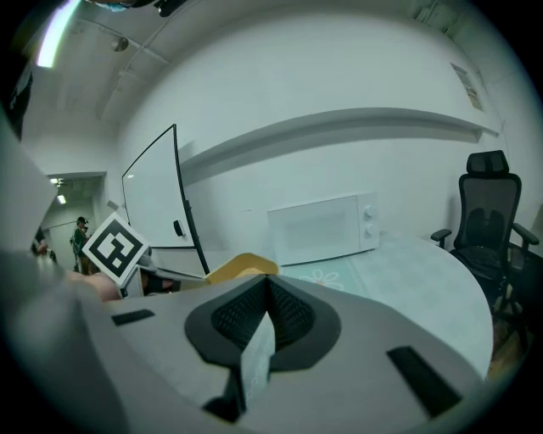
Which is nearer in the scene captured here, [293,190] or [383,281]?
[383,281]

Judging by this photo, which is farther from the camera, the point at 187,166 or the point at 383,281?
the point at 187,166

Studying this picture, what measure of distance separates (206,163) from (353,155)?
1.13 m

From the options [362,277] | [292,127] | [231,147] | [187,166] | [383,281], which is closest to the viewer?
[383,281]

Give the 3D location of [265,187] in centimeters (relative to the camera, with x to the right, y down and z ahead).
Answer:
(-3.9, -19.2, 90.5)

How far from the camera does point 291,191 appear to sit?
0.87 meters

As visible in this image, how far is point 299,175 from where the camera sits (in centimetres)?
83.2

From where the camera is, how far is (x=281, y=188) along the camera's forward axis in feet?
2.88

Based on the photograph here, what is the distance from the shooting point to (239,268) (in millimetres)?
256

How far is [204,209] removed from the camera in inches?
42.35

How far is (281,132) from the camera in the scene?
0.79 m

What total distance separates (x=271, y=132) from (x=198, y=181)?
0.75 m

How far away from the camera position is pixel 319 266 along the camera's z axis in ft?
1.57

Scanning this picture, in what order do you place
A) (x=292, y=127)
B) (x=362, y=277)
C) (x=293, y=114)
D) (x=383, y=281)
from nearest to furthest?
(x=383, y=281)
(x=362, y=277)
(x=293, y=114)
(x=292, y=127)

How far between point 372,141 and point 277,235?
88.5 cm

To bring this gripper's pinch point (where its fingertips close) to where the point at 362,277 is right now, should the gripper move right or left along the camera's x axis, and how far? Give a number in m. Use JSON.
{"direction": "right", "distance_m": 0.306}

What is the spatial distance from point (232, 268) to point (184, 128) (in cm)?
118.6

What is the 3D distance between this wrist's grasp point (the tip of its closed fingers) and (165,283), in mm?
154

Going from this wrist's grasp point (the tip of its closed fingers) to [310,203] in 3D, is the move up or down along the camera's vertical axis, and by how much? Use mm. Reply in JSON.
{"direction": "up", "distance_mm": 92}

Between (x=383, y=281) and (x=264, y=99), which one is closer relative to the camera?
(x=383, y=281)

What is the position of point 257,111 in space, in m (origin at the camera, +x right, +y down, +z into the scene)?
(-0.086, -0.642, 0.669)

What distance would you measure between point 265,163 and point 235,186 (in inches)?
11.69

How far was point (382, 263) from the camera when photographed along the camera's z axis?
36.9 centimetres

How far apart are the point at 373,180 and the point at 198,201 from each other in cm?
140.9

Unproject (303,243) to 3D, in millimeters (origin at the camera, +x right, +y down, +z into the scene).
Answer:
(127, 117, 496)

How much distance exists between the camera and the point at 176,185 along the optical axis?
737 mm

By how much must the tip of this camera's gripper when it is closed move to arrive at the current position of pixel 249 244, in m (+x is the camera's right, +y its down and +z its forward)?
(-0.169, 0.193, 0.917)
